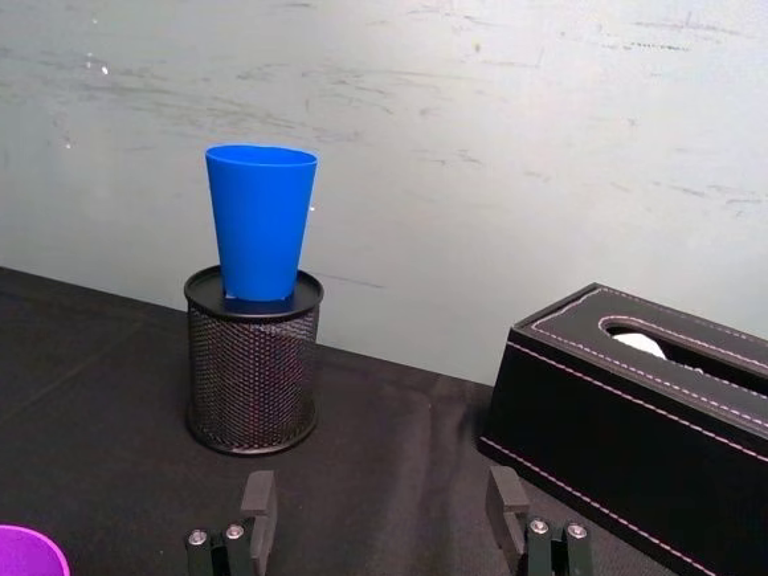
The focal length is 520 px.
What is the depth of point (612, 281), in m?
0.596
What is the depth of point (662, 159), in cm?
53.1
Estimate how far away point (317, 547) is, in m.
0.270
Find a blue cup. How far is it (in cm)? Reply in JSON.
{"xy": [260, 184], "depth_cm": 26.0}
